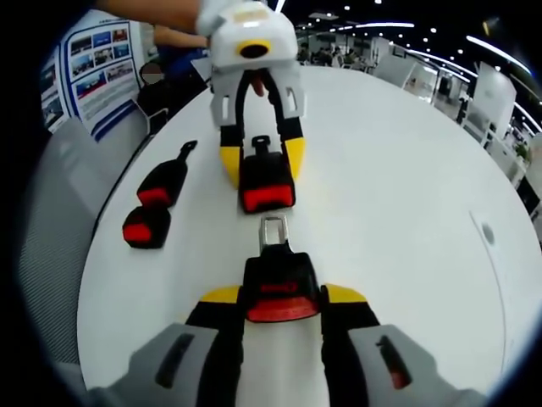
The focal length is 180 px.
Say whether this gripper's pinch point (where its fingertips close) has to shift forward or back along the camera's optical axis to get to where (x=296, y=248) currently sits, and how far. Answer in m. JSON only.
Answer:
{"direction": "forward", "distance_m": 0.023}

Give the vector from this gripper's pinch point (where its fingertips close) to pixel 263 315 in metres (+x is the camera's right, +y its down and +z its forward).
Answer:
(-0.013, 0.004, -0.031)

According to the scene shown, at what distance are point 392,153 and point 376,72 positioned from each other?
1.490 metres

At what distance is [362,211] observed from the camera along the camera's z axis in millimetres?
170

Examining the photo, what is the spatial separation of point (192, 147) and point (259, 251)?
221 mm

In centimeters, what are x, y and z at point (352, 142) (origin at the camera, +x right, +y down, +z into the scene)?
(12.0, -10.3, 25.8)

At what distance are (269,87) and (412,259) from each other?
22.6 cm

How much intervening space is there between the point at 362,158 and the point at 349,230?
0.129 meters

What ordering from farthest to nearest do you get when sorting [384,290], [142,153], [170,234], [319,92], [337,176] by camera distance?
[319,92] > [142,153] > [337,176] > [170,234] > [384,290]

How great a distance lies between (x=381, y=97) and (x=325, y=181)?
1.992 ft

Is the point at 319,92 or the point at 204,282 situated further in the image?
the point at 319,92

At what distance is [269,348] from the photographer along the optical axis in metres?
0.097

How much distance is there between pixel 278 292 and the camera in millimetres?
100

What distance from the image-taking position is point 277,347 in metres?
0.097

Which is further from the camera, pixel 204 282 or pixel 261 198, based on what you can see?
pixel 261 198

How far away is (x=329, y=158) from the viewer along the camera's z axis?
0.751 feet

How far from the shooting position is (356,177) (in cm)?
20.3

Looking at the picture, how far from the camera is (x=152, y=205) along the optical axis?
0.531 feet

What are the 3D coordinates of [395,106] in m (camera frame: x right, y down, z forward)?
(0.395, -0.341, 0.438)

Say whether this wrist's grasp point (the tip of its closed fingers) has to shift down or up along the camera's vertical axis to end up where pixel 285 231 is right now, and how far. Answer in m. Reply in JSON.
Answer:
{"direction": "up", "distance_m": 0.041}

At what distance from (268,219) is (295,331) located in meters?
0.095

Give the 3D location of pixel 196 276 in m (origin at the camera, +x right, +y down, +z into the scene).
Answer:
(-0.071, 0.060, 0.134)

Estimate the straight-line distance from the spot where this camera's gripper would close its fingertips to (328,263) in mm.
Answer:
42

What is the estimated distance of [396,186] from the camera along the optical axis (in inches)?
7.57

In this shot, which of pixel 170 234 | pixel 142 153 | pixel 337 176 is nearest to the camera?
pixel 170 234

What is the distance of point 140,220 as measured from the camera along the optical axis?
5.35 inches

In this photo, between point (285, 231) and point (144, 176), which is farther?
point (144, 176)
